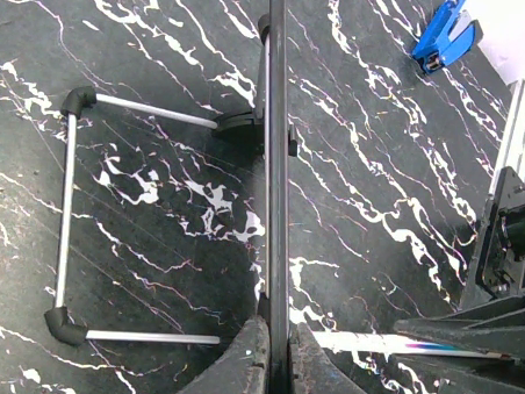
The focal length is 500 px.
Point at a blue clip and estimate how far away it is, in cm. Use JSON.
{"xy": [450, 37], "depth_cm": 59.7}
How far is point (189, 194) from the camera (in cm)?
34.8
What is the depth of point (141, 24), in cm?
35.4
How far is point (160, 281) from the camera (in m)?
0.321
